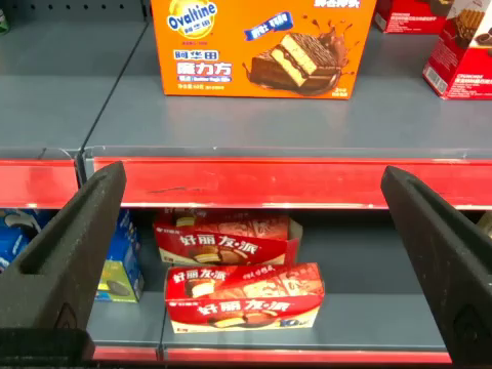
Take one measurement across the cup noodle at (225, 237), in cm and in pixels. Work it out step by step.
Actual size ~ 25.6 cm
Endpoints: (155, 236), (300, 239)
Apparent size = sqrt((300 - 155)**2 + (239 - 236)**2) = 145 px
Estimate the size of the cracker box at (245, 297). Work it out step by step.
Actual size ~ 23.4 cm
Endpoints: (166, 300), (323, 296)
Apparent size = sqrt((323 - 166)**2 + (300 - 296)**2) = 157 px
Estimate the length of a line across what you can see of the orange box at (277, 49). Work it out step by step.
Actual size ~ 17.6 cm
Endpoints: (158, 49), (362, 49)
Apparent size = 362 - 158 = 204 px
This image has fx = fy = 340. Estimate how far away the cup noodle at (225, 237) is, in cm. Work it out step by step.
Depth = focal length * actual size / apparent size = 340 * 25.6 / 145 = 60.0 cm
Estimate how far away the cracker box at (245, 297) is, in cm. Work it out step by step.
Depth = focal length * actual size / apparent size = 340 * 23.4 / 157 = 50.7 cm
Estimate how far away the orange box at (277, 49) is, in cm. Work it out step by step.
Depth = focal length * actual size / apparent size = 340 * 17.6 / 204 = 29.3 cm
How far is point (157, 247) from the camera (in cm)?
65.3
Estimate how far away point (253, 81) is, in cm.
31.1
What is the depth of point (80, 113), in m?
0.304
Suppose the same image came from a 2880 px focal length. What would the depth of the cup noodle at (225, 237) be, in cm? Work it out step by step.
Depth = focal length * actual size / apparent size = 2880 * 25.6 / 145 = 508.5 cm
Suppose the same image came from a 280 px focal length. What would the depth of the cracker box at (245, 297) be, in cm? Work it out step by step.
Depth = focal length * actual size / apparent size = 280 * 23.4 / 157 = 41.7 cm
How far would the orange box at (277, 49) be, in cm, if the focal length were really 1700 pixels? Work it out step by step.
Depth = focal length * actual size / apparent size = 1700 * 17.6 / 204 = 146.7 cm
